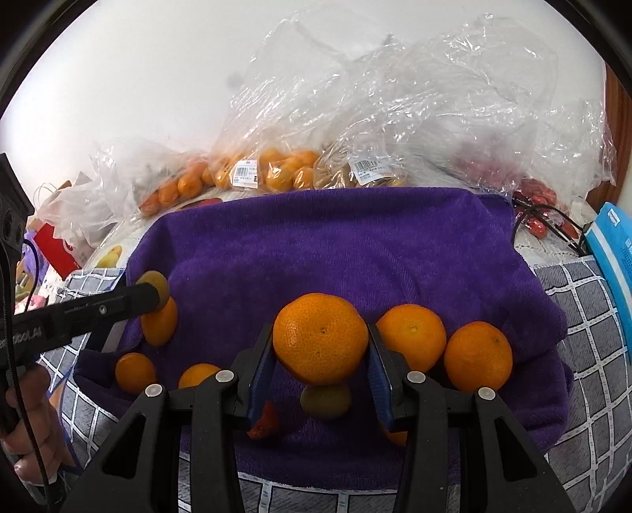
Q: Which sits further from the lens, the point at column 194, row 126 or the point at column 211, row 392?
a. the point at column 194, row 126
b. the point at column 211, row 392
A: a
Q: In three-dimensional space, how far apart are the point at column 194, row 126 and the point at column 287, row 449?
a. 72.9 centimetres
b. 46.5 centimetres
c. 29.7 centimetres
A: b
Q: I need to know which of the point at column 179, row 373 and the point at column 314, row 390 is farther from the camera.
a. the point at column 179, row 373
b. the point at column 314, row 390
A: a
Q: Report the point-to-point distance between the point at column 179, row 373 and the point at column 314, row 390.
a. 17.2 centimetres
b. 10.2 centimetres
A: b
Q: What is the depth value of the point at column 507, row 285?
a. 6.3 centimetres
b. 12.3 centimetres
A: b
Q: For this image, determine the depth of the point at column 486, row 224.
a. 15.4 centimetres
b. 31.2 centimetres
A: a
